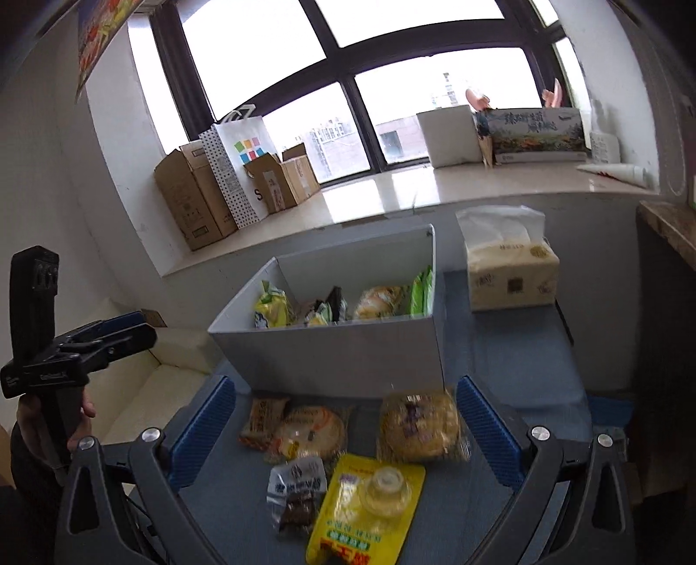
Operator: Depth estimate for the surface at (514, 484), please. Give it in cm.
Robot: 5.2 cm.
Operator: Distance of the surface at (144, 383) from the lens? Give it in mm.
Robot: 1004 mm.
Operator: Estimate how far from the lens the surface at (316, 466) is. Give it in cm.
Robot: 23.2 cm.
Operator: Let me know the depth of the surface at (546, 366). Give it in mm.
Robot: 237 mm.
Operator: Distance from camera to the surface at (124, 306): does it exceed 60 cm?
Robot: Yes.
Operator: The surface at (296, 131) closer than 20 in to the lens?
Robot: No.
